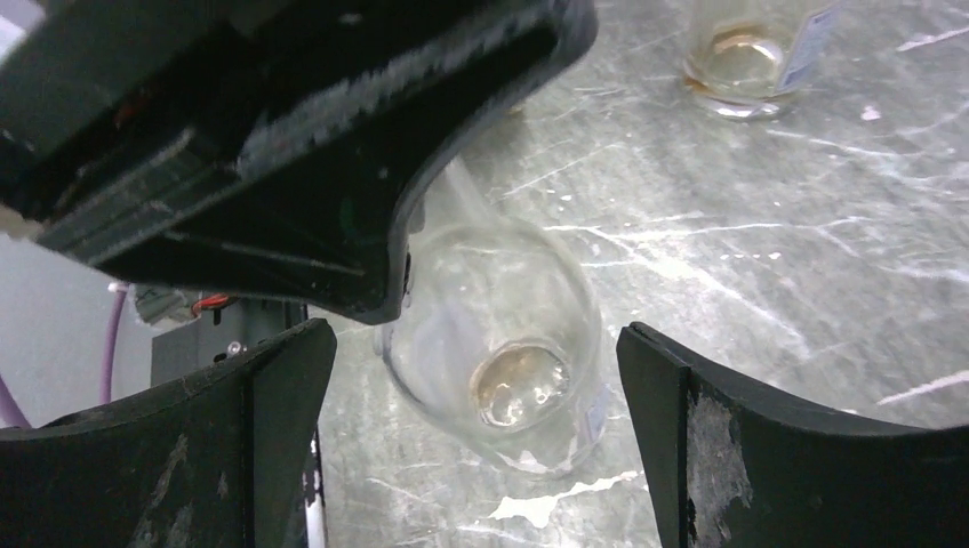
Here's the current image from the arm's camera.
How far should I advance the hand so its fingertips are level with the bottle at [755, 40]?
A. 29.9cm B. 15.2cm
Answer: A
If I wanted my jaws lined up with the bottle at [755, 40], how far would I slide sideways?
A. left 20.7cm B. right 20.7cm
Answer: B
